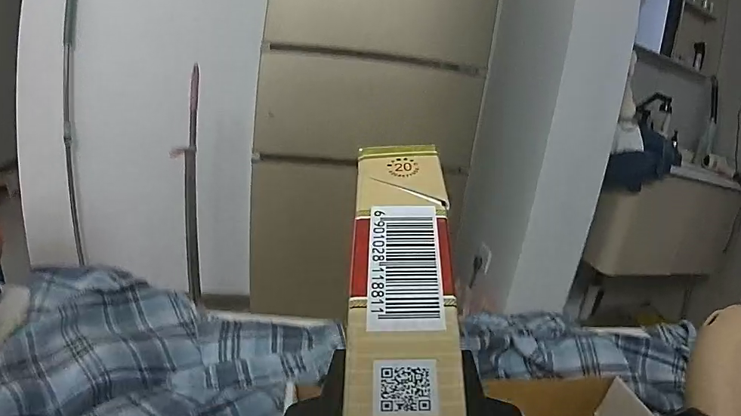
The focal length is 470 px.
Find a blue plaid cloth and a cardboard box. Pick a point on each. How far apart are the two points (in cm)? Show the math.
Blue plaid cloth: pixel (112, 380), depth ≈ 24.8 cm
Cardboard box: pixel (402, 407), depth ≈ 7.9 cm
Offset in the image plane ≈ 19.8 cm
Depth offset = 24.8 - 7.9 = 16.9 cm
Total distance = √(offset in the image plane² + depth offset²) = √(19.8² + 16.9²) = 26.0 cm
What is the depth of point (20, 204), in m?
2.124
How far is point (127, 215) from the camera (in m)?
1.415
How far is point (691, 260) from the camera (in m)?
1.595
